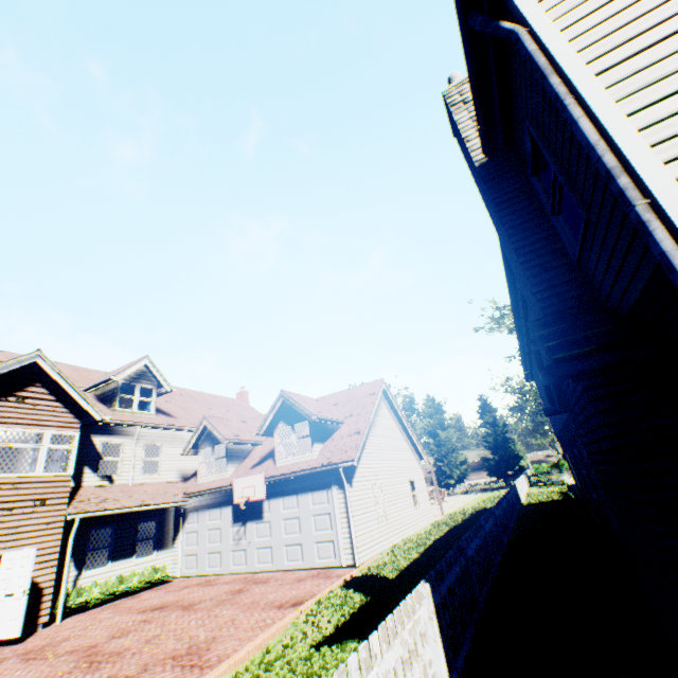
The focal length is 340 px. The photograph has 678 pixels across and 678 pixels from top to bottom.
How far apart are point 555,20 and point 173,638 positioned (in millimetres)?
12715

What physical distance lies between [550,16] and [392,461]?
17325 millimetres

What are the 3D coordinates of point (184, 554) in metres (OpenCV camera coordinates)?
(-7.25, 10.15, 15.95)

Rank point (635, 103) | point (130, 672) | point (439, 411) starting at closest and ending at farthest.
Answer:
point (635, 103)
point (130, 672)
point (439, 411)

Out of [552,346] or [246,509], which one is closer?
[552,346]

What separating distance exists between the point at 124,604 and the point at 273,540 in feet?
18.3

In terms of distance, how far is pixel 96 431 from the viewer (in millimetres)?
15133

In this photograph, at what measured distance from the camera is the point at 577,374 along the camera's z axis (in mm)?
3078

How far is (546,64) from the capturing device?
117 inches

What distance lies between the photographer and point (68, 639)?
9.43 m

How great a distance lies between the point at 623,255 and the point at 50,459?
57.1 ft

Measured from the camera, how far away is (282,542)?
13719 mm

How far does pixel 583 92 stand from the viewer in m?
2.67

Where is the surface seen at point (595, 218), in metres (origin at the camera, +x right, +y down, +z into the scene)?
(2.49, -1.16, 3.28)

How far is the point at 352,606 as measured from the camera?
7848mm

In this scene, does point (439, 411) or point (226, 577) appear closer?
point (226, 577)

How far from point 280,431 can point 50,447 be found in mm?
8666

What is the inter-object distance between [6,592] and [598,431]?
1581 centimetres

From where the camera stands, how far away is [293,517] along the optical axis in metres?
13.8

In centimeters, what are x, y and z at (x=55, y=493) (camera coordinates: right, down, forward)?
(-1025, 558, 1227)

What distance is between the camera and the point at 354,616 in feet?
23.3

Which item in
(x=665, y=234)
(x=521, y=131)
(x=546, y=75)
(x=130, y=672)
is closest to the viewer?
(x=665, y=234)

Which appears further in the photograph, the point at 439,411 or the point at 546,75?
the point at 439,411
